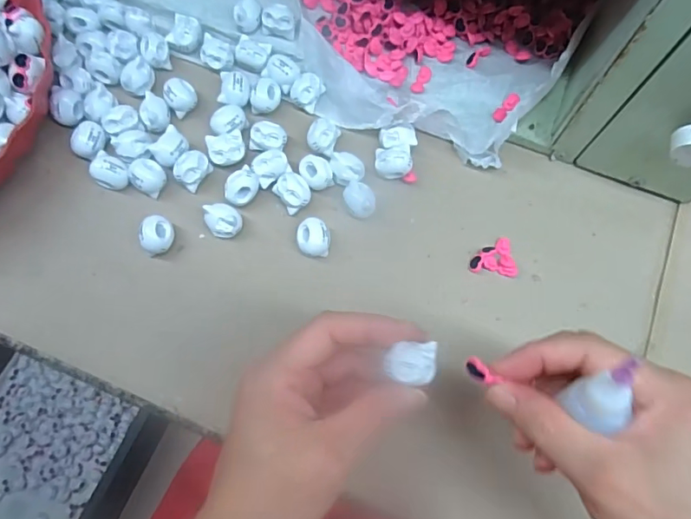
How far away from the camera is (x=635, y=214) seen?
0.361 m

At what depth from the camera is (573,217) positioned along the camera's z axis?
36.2cm

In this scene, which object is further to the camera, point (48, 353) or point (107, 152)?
point (107, 152)

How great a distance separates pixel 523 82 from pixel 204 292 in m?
0.276

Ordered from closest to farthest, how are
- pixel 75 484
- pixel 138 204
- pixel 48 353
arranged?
1. pixel 48 353
2. pixel 138 204
3. pixel 75 484

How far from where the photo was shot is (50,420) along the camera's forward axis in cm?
94.9

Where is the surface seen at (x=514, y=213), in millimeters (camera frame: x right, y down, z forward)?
(122, -33, 360)

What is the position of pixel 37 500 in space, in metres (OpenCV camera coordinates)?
(-0.562, 0.439, 0.915)

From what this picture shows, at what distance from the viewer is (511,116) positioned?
33.0cm

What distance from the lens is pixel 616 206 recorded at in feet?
1.189

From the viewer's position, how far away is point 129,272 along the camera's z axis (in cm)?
33.9

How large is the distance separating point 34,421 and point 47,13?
839 mm

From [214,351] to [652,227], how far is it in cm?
31.9

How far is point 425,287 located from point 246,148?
16.2 centimetres

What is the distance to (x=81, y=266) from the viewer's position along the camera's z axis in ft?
1.108

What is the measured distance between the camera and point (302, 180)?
35.0 centimetres

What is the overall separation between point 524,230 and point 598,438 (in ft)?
0.597

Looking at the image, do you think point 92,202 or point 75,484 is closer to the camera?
point 92,202

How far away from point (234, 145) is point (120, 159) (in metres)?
0.081

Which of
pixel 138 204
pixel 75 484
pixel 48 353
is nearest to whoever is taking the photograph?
pixel 48 353

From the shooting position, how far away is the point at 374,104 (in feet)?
1.163

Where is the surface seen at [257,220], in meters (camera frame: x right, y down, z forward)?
(-0.062, -0.027, 0.351)

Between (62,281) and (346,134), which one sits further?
(346,134)
